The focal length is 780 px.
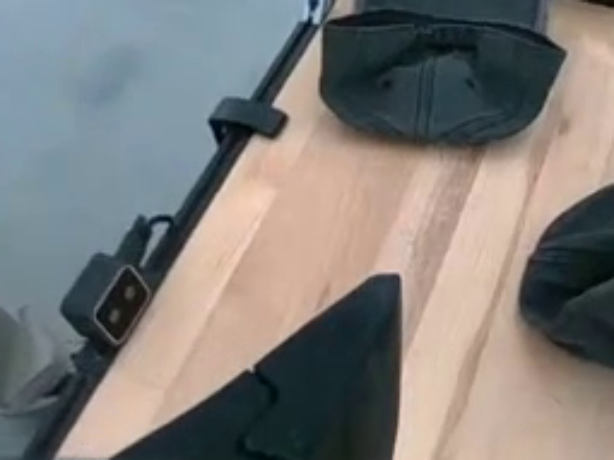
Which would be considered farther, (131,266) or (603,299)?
(131,266)

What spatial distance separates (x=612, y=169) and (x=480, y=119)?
0.114 m

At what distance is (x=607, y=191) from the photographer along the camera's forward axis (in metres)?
0.535

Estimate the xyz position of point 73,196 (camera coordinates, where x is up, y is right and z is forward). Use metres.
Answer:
(0.076, -0.485, 1.747)

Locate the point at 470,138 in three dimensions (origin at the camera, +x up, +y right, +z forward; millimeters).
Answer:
(73, 132, 607)

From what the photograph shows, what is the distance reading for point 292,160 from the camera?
63.6 centimetres

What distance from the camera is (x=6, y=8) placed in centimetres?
212.9

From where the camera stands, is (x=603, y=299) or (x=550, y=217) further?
(x=550, y=217)

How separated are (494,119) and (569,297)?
0.170 meters

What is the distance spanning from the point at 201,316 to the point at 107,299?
6.8 centimetres

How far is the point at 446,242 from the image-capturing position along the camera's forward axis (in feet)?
1.883

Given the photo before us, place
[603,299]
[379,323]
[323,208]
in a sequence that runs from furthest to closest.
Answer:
[323,208] → [603,299] → [379,323]

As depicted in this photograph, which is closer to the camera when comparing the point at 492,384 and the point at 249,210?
the point at 492,384

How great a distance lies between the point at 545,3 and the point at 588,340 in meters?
0.314

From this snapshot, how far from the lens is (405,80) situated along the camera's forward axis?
634mm

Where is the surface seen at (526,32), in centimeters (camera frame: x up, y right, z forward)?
(16.3, 18.2, 61.3)

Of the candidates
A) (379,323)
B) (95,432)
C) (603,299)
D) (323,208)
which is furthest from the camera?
(323,208)

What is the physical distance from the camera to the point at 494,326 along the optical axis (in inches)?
20.93

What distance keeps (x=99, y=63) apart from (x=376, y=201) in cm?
152.2

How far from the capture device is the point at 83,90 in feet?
6.303

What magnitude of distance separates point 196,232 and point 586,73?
35.7 cm

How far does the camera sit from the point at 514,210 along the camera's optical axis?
0.582 m

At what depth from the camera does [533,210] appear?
579 mm
